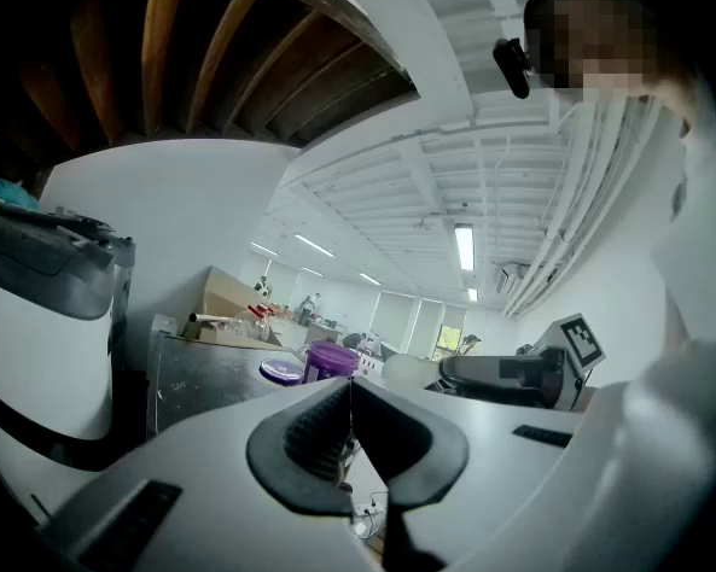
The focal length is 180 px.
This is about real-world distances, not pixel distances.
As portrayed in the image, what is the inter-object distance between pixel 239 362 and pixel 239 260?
121.3 centimetres

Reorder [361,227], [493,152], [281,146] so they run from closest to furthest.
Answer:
1. [493,152]
2. [281,146]
3. [361,227]

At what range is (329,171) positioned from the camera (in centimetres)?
200.7

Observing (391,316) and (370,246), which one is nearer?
(370,246)

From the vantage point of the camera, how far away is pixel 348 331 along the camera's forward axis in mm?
5028

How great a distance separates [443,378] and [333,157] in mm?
1845

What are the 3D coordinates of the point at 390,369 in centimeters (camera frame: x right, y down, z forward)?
(3.8, 9.7, 19.9)

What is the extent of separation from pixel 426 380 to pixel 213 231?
166.4 cm

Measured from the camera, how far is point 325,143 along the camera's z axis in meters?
1.30

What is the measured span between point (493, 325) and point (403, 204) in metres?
4.04

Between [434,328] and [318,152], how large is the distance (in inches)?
187.26

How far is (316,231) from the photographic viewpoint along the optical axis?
3.88m

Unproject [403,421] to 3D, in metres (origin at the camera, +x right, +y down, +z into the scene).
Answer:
(0.020, 0.057, 0.066)

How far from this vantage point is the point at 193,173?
92.4 cm

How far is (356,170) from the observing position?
1.88 meters

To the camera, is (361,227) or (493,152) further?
(361,227)

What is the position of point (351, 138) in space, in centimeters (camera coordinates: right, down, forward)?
(-3.5, -115.7, 120.3)

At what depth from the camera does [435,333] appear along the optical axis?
4713mm

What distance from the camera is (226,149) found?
3.443 feet

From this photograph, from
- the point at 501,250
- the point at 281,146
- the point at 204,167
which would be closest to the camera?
the point at 204,167

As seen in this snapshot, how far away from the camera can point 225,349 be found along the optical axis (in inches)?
22.56

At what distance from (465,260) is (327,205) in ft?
7.25

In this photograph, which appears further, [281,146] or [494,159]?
[281,146]
